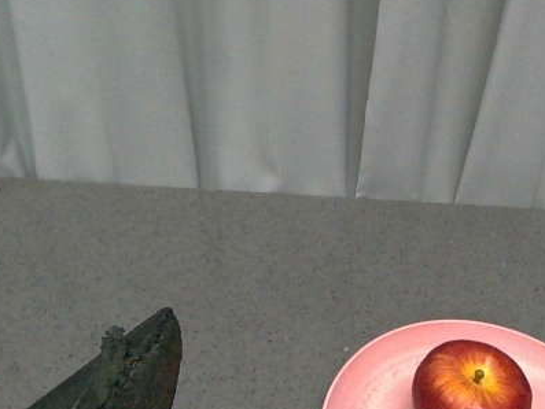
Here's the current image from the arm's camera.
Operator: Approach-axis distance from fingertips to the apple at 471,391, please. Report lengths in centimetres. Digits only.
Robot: 17.5
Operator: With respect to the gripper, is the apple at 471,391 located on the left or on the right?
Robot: right
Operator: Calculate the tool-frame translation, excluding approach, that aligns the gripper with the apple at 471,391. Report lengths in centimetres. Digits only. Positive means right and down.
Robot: (6.6, 20.0)
